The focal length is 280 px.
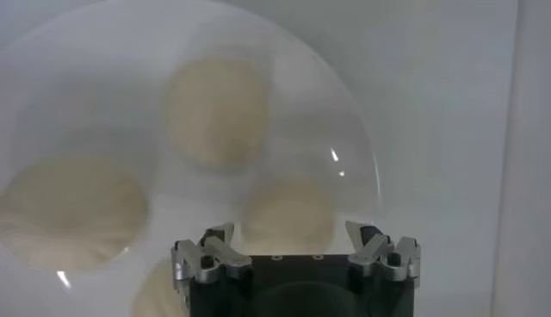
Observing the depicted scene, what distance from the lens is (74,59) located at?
196 millimetres

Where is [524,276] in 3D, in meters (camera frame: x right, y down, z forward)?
(0.269, 0.123, 0.305)

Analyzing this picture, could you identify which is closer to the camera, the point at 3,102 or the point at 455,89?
the point at 3,102

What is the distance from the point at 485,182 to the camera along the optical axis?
31.2cm

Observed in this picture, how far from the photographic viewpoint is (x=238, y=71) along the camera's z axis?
0.746 ft

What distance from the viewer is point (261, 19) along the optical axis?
0.770ft

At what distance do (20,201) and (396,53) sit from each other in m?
0.326

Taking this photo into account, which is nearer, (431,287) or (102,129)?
(102,129)

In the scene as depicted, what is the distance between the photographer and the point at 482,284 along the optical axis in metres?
0.320

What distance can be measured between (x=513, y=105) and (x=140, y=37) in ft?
1.264

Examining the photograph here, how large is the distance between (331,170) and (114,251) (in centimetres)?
18.5

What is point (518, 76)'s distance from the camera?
317mm

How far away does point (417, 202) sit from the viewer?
288 millimetres

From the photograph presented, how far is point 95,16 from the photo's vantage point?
0.198 m

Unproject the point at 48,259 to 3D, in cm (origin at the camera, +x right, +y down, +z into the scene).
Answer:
(-16.0, 6.7, 19.6)

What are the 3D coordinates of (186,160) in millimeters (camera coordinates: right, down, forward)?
(-72, -2, 224)

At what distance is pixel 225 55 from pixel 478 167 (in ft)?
0.948

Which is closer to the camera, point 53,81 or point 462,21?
point 53,81

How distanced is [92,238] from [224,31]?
0.183 metres

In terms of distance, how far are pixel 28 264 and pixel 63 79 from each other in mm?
131

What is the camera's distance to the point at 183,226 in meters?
0.236
